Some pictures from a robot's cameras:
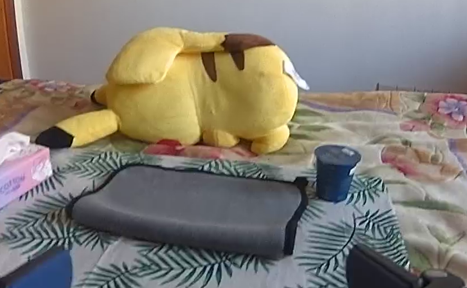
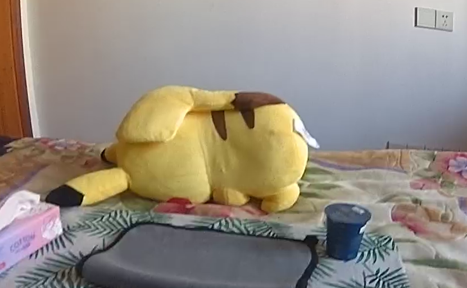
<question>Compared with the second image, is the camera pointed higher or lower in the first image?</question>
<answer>lower</answer>
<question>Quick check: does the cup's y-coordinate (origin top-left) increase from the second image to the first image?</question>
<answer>no</answer>
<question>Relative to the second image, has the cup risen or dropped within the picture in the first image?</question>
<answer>risen</answer>
